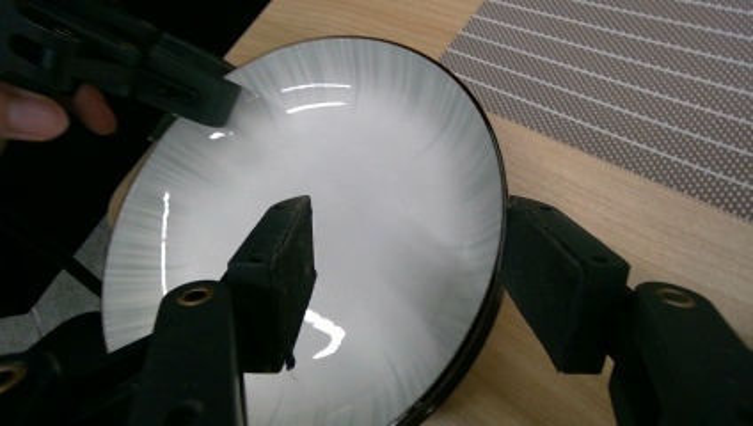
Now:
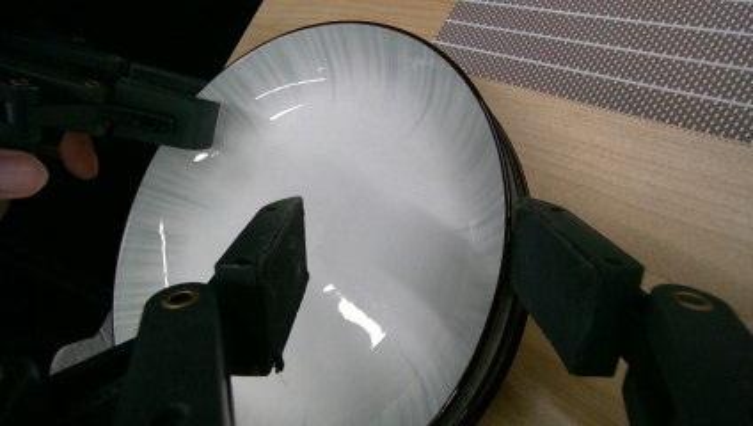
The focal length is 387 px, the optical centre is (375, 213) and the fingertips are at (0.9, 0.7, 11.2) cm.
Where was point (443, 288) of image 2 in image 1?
[430, 297]
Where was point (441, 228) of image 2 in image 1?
[437, 243]
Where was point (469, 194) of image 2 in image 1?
[468, 217]
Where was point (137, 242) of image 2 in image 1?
[140, 205]
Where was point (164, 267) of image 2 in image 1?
[163, 233]
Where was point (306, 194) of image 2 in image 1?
[314, 191]
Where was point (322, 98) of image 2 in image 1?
[343, 103]
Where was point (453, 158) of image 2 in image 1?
[459, 182]
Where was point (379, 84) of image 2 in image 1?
[400, 102]
